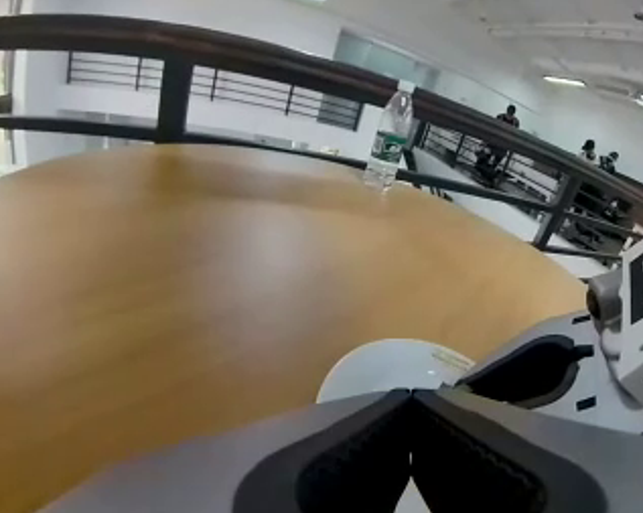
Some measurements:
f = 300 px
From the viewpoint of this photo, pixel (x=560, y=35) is 3.849 m away.
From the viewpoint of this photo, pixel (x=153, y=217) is 0.358 m away.
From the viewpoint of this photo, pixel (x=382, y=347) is 0.235 m away.
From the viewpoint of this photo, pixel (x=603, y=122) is 4.639 m away.
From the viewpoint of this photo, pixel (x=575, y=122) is 5.247 m away.
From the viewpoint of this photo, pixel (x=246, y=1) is 5.095 m away.
